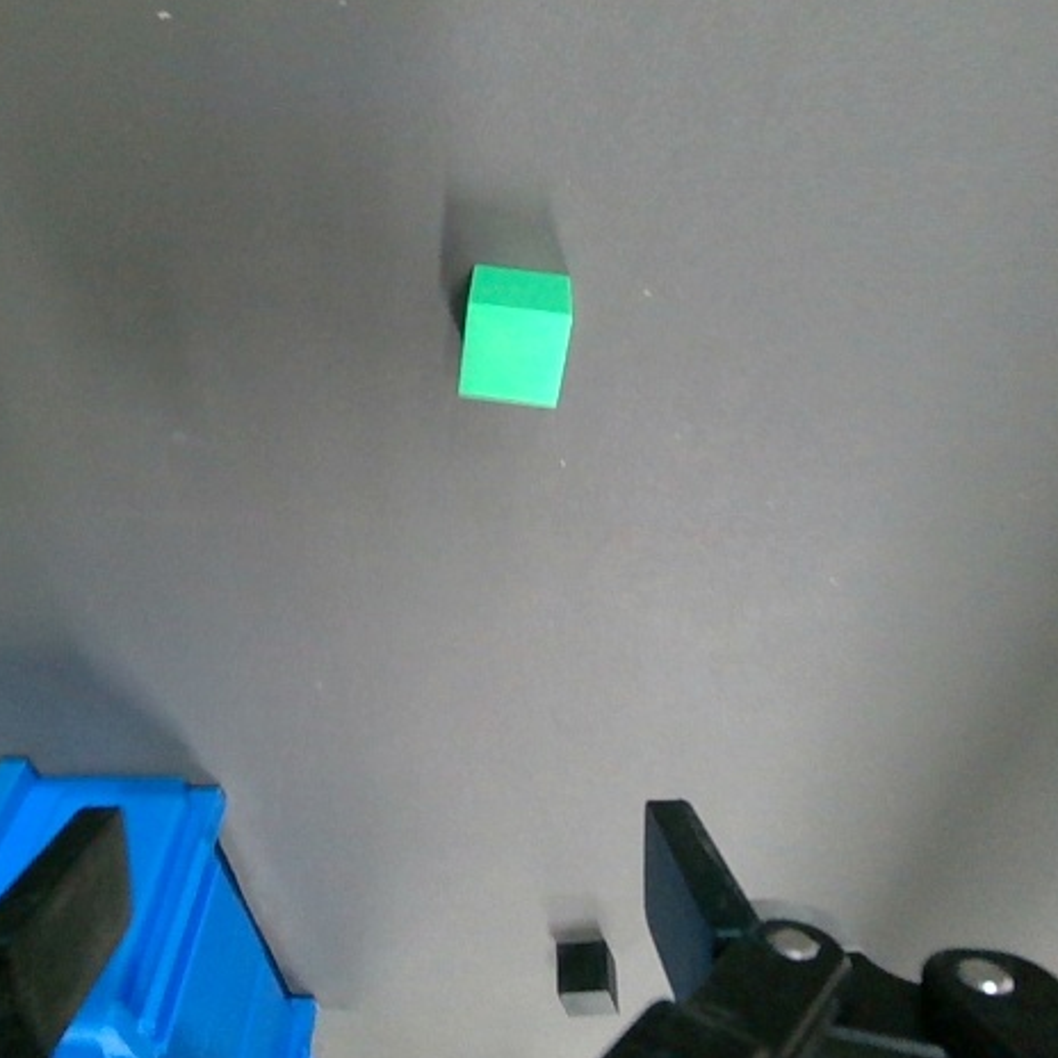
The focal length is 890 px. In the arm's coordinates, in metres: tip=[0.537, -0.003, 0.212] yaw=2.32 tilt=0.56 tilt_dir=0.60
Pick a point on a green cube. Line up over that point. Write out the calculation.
Green cube: at (521, 311)
Spot straight below the gripper: (457, 389)
Gap right in the image ≈ 0.021 m
Gap up in the image ≈ 0.030 m
Image right, in the arm's axes = (cos(yaw), sin(yaw)) = (cos(2.32), sin(2.32)) = (-0.681, 0.732)
Image up, in the arm's axes = (-sin(yaw), cos(yaw)) = (-0.732, -0.681)
Move = gap right × image right + gap up × image up = 0.021 × (-0.681, 0.732) + 0.030 × (-0.732, -0.681) = (-0.036, -0.005) m
New position = tip + move = (0.537, -0.003) + (-0.036, -0.005) = (0.501, -0.008) m
Length of the move = √((-0.036)² + (-0.005)²) = 0.036 m
Already lined up (within 0.02 m)? 0.036 ≥ 0.02, so no
